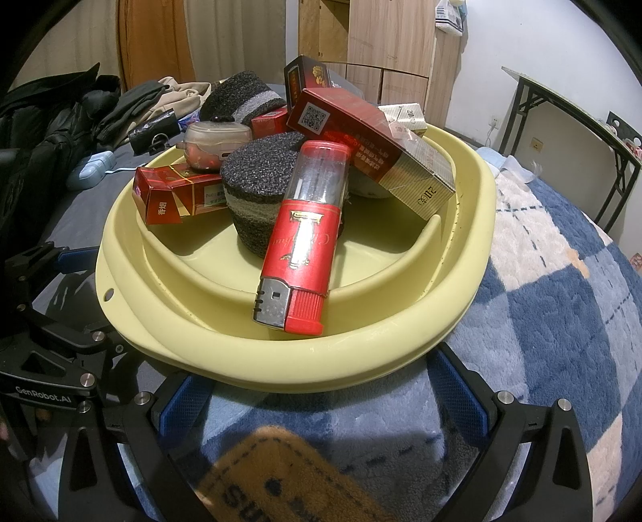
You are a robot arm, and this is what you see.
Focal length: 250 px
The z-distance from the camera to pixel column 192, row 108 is 0.338m.
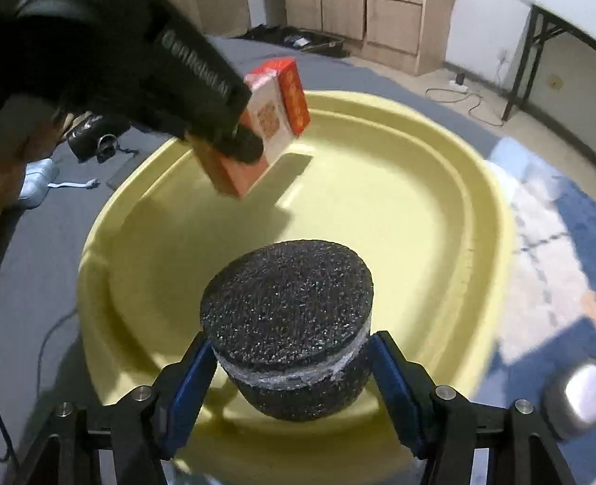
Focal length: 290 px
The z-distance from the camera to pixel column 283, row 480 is 0.087m.
